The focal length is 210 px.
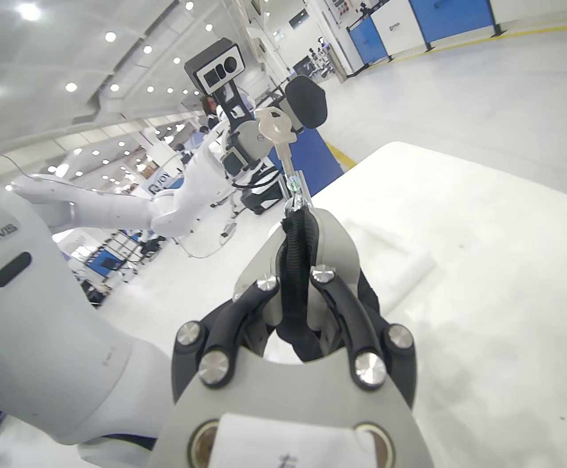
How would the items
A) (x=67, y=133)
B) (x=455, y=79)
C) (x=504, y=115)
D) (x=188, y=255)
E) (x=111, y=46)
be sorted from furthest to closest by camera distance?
1. (x=67, y=133)
2. (x=111, y=46)
3. (x=188, y=255)
4. (x=455, y=79)
5. (x=504, y=115)

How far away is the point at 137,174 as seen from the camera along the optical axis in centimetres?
598.7

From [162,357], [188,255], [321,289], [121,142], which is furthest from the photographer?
[121,142]

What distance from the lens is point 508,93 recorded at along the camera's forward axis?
1.567 metres

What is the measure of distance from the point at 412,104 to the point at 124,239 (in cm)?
624.0

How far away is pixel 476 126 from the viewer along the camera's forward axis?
5.068 ft

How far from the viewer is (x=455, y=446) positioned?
21.0cm

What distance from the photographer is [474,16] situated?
256.7 centimetres

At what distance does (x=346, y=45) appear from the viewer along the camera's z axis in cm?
490.7

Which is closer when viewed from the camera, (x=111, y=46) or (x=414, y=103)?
(x=414, y=103)

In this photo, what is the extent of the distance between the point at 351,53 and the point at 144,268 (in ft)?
22.883

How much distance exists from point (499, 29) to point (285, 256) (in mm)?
4399

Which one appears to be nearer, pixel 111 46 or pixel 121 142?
pixel 111 46

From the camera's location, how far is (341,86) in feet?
16.800

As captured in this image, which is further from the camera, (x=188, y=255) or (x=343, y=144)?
(x=188, y=255)

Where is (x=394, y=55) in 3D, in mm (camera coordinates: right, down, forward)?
(2376, -3688, 4438)

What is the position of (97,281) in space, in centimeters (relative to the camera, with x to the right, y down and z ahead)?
(-432.7, 131.2, 466.3)

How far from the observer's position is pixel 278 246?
102 mm

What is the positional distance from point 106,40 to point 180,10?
5.739 feet

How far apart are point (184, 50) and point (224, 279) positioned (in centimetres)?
651.7

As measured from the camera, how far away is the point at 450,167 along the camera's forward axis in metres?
0.499

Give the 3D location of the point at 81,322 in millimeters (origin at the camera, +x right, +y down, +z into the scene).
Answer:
(-380, 182, 367)

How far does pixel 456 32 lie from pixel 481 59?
53.07 inches
